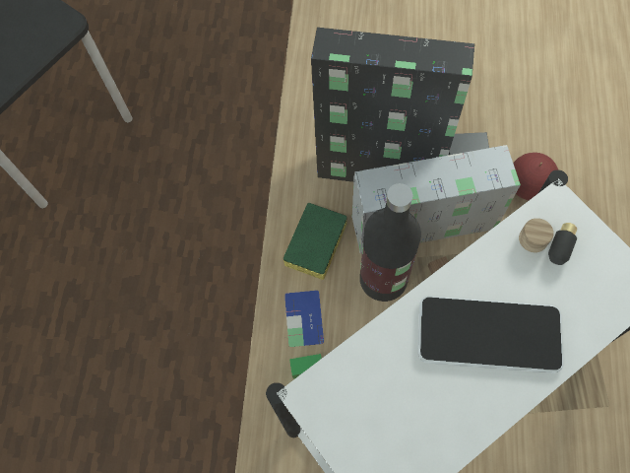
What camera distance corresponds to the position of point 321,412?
2.305 ft

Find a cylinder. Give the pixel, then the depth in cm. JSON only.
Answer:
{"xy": [535, 235], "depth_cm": 74.5}

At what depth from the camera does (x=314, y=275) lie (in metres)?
1.08

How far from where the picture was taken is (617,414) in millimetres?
996

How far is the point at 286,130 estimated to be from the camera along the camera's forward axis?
119.4 cm

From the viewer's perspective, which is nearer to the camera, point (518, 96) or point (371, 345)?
point (371, 345)

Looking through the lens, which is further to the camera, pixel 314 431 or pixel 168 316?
pixel 168 316

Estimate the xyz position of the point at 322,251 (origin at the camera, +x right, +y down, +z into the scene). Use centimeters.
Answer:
(1.2, 2.4, 107.2)

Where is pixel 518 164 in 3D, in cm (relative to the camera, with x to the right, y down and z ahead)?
(32.2, -11.5, 108.9)

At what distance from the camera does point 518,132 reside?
1.18m

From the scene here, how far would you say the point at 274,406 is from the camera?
0.73 meters

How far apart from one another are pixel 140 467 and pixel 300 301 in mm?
997

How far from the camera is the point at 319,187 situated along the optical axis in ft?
3.77

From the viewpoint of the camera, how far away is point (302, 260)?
3.502ft

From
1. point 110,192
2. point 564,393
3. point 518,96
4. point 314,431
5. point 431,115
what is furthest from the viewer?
point 110,192

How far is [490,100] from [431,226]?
30.3 cm

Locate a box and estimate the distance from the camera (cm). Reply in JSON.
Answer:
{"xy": [442, 192], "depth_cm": 96.3}

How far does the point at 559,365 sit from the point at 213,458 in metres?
1.31

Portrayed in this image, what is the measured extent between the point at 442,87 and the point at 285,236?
0.37 meters
